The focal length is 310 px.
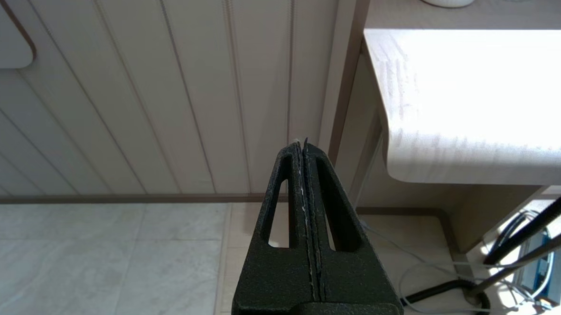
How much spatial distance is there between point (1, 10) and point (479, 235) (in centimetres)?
122.6

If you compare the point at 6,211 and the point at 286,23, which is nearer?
the point at 286,23

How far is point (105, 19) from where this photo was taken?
0.58 metres

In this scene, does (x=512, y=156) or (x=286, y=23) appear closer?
(x=512, y=156)

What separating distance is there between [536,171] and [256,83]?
51.9cm

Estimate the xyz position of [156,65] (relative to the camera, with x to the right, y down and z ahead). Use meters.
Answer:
(-0.263, -0.195, 0.658)

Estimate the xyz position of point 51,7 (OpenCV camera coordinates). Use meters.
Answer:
(-0.420, -0.274, 0.566)

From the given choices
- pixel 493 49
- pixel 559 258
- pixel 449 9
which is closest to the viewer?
pixel 493 49

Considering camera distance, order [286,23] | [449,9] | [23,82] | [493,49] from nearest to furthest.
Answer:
1. [493,49]
2. [449,9]
3. [286,23]
4. [23,82]

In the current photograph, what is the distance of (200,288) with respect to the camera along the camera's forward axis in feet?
2.84

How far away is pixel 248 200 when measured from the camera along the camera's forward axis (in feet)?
3.40

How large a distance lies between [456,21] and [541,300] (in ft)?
2.80

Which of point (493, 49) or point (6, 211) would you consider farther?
point (6, 211)

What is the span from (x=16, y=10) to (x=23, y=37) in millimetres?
50

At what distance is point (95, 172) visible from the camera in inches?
36.87

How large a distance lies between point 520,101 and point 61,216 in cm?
124.6

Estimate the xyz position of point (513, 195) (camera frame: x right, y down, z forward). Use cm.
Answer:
(56.3, 9.4, 76.2)

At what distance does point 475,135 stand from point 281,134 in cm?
53.8

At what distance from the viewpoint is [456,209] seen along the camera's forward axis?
1.00 meters

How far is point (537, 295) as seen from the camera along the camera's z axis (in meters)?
0.85

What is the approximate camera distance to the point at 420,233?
3.304 feet

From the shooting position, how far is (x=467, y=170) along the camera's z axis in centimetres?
31.8

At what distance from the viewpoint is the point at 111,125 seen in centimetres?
78.7
